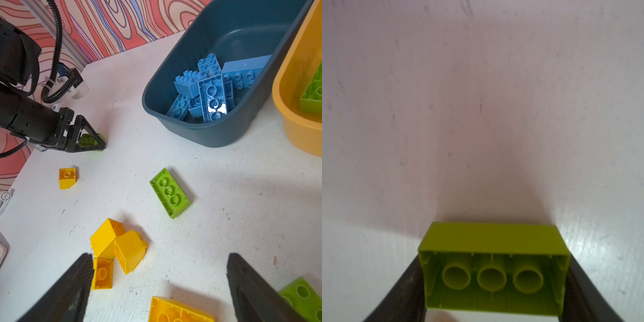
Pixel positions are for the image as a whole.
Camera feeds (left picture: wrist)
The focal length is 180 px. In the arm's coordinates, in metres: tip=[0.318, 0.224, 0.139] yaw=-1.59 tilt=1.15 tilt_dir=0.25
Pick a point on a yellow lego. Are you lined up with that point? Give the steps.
Yellow lego: pixel (178, 310)
Going straight down, the gripper lands at: (216, 278)
Error right in the image: about -0.037 m
Error up in the image: about -0.025 m
Image right, in the arm's axes = (cos(yaw), sin(yaw)) = (cos(-1.59), sin(-1.59)) = (-0.019, -1.000)
Image up, in the arm's axes = (-sin(yaw), cos(yaw)) = (1.000, -0.019)
Move = error right * image right + error up * image up = -0.037 * (-0.019, -1.000) + (-0.025) * (1.000, -0.019) = (-0.024, 0.037) m
Target = tip + move = (0.318, 0.224) + (-0.024, 0.037) = (0.294, 0.261) m
Length of the move = sqrt((-0.024)^2 + 0.037^2) = 0.044 m
Lined up (within 0.02 m)? 0.044 >= 0.02, so no
